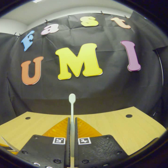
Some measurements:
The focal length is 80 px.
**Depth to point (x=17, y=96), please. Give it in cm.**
56.3 centimeters

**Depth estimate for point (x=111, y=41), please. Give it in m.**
0.533 meters

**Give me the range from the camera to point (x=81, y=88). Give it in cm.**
55.3 centimeters

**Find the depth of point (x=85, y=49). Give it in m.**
0.562 meters

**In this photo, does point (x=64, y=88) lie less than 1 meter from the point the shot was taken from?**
yes

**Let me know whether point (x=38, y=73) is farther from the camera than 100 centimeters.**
no

